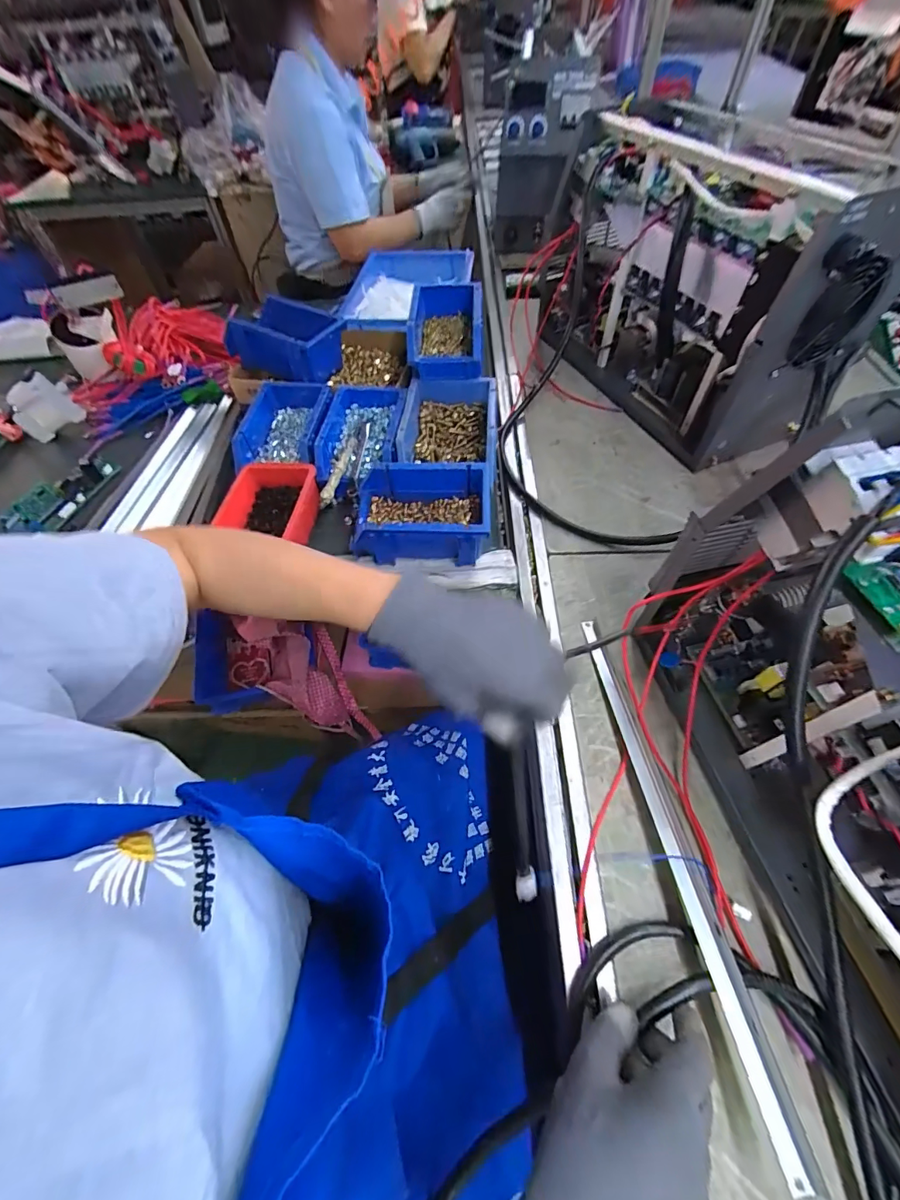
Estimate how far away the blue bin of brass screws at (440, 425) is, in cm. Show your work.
Edges: (490, 379), (490, 485)
True size ≈ 14.2 cm
Size in the image = 485 - 379 = 106 px
Focal length ≈ 440 px
Depth = focal length × true size / size in the image = 440 × 14.2 / 106 = 58.9 cm
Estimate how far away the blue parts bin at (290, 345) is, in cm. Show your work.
Edges: (224, 340), (341, 340)
True size ≈ 17.5 cm
Size in the image = 341 - 224 = 117 px
Depth = focal length × true size / size in the image = 440 × 17.5 / 117 = 65.8 cm
